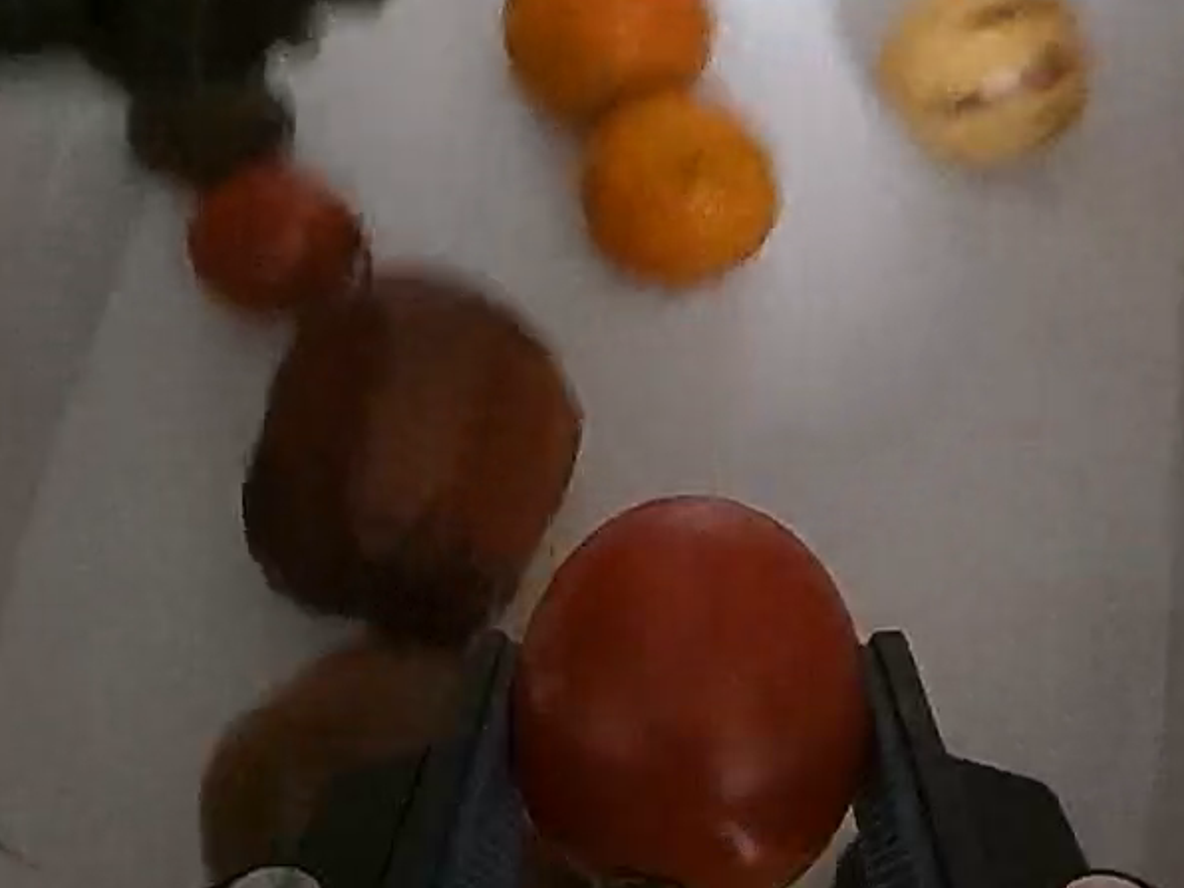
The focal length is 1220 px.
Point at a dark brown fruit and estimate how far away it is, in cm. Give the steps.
Position in the image: (418, 445)
Edges: (340, 617), (480, 296)
Size in the image = √((480 − 340)² + (617 − 296)²) = 350 px
Actual size ≈ 6.0 cm
Distance from the camera = focal length × actual size / size in the image = 1220 × 6.0 / 350 = 20.9 cm
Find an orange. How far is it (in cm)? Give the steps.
Position in the image: (672, 187)
Edges: (680, 92), (680, 287)
Size in the image = 287 − 92 = 195 px
Actual size ≈ 3.9 cm
Distance from the camera = focal length × actual size / size in the image = 1220 × 3.9 / 195 = 24.4 cm
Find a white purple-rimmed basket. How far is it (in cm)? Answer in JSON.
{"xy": [1169, 428], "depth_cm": 24.1}
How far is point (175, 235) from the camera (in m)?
0.265
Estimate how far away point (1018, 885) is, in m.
0.082
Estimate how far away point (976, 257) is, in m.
0.258
